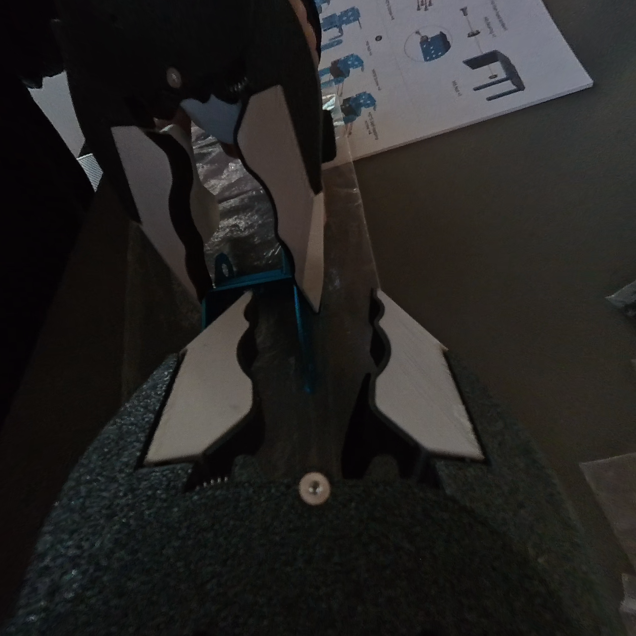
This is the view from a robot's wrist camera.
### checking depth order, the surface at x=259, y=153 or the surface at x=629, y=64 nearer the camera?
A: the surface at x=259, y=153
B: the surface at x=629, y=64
A

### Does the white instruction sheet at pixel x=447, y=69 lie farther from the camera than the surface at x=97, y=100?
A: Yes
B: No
A

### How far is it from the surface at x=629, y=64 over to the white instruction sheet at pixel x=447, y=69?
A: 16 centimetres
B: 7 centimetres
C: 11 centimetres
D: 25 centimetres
C

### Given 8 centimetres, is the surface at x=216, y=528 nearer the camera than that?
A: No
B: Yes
B

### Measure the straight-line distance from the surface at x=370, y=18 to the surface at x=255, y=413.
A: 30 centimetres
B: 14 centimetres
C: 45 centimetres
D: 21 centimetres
A

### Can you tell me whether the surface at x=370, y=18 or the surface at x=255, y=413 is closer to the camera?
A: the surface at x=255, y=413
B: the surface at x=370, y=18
A

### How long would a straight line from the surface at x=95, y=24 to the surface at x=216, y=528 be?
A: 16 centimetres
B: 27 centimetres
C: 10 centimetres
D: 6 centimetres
A

